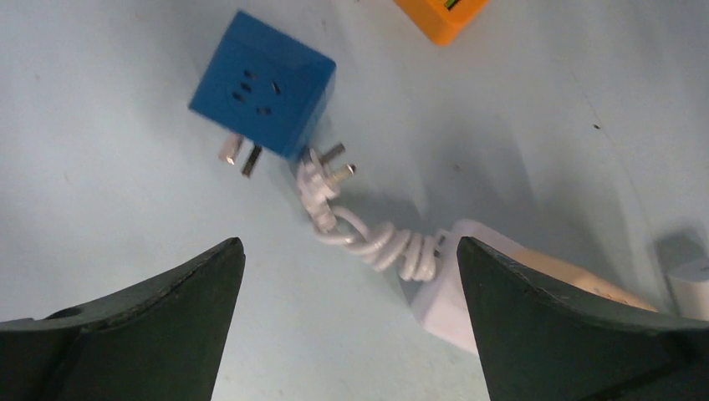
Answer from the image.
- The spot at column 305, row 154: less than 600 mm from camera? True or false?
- true
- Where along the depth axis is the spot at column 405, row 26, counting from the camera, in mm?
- around 247 mm
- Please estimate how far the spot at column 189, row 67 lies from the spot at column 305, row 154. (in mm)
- around 99 mm
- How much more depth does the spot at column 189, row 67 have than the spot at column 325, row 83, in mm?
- around 48 mm
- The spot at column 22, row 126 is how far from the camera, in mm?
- around 233 mm
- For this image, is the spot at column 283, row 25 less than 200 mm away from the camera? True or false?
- false
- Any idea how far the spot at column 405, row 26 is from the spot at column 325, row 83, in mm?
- around 96 mm
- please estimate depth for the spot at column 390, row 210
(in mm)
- around 255 mm
